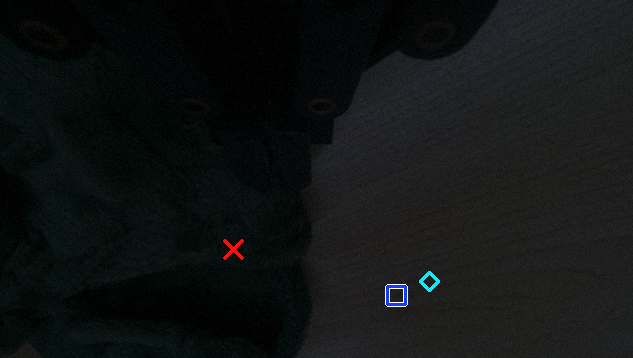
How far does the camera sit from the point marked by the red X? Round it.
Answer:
10 centimeters
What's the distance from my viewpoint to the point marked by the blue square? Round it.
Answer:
13 centimeters
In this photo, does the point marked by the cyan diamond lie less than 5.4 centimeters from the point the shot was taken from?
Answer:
no
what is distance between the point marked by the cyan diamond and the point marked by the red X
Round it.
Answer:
7 centimeters
